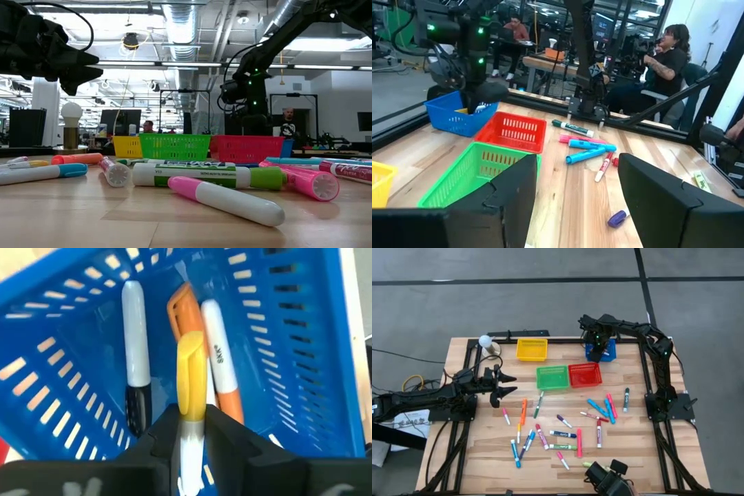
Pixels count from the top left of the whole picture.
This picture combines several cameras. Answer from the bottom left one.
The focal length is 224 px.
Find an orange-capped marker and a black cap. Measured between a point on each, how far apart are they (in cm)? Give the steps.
Orange-capped marker: pixel (214, 366), depth ≈ 12.1 cm
Black cap: pixel (138, 408), depth ≈ 12.6 cm
Offset in the image plane ≈ 4.8 cm
Depth offset = 12.6 - 12.1 = 0.5 cm
Total distance = √(offset in the image plane² + depth offset²) = √(4.8² + 0.5²) = 4.8 cm
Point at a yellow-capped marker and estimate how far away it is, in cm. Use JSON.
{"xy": [189, 385], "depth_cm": 9.2}
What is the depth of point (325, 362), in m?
0.09
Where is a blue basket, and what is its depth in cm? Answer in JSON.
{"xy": [307, 351], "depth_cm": 9.0}
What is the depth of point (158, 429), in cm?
7.6
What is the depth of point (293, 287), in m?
0.08
